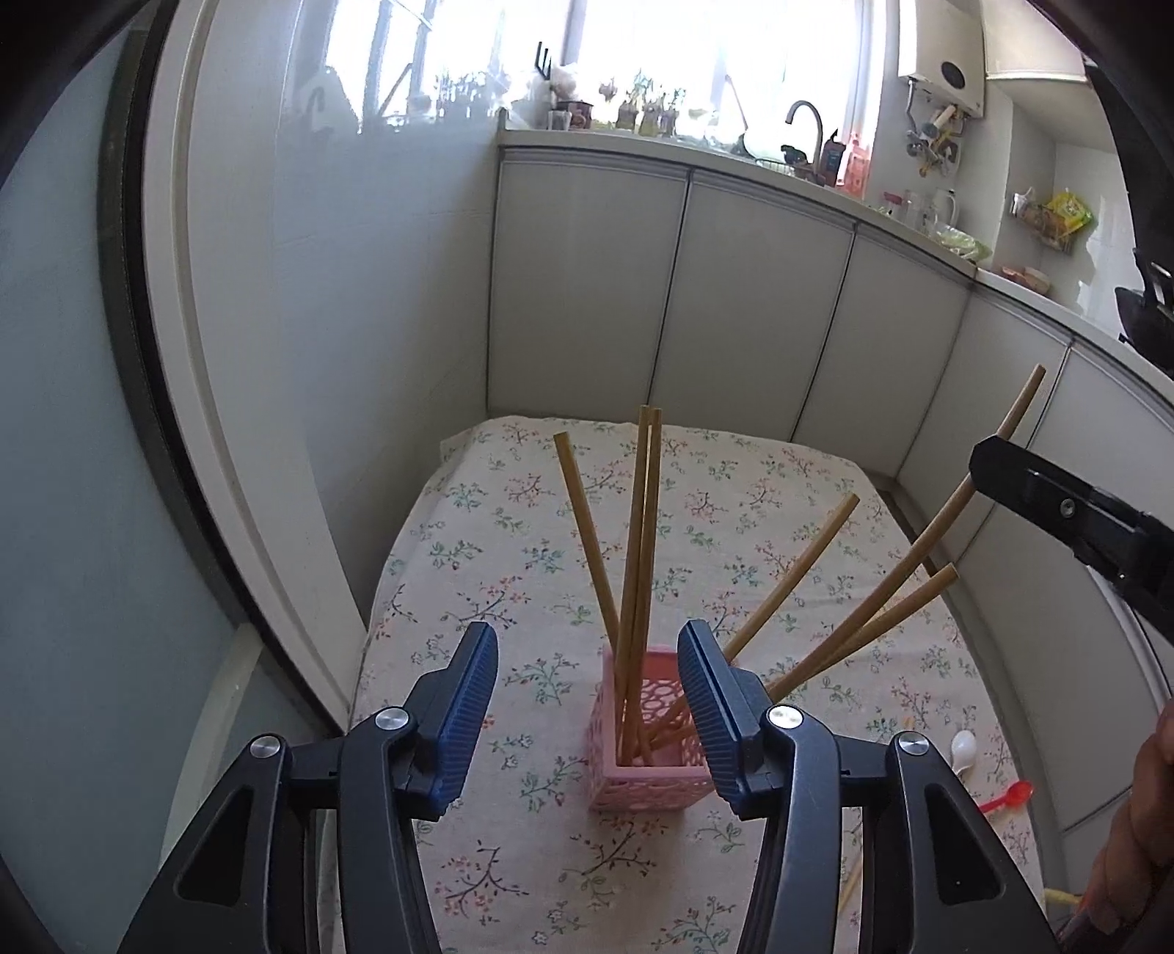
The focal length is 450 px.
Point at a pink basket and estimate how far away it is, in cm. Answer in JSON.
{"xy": [679, 780], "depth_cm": 18.8}
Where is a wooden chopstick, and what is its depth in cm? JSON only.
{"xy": [564, 448], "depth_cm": 21.1}
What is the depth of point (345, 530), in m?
0.491
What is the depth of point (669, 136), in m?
1.073
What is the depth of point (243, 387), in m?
0.142
